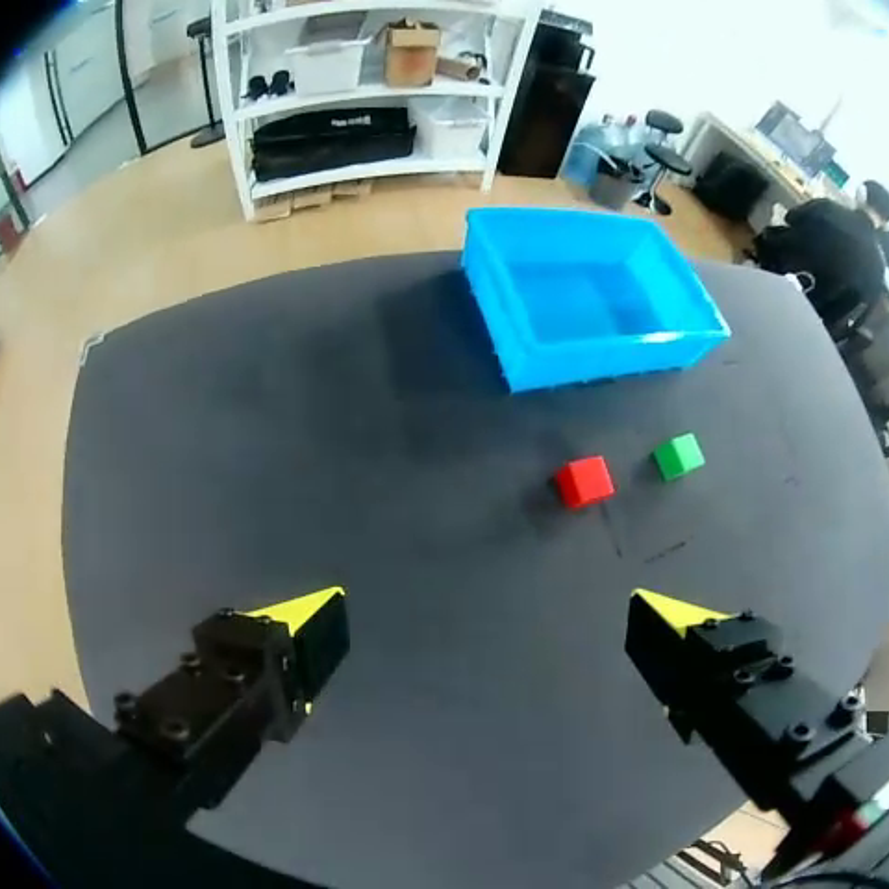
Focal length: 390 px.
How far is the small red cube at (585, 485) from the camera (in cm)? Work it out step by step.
True span ≈ 3.4 cm
Edges: (576, 459), (591, 503)
Apparent span = √((591 - 576)² + (503 - 459)²) = 46 px
Distance from the camera = focal length · true span / apparent span = 390 · 3.4 / 46 = 28.8 cm
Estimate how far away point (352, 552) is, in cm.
25.4
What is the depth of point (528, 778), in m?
0.21
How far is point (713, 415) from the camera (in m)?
0.36
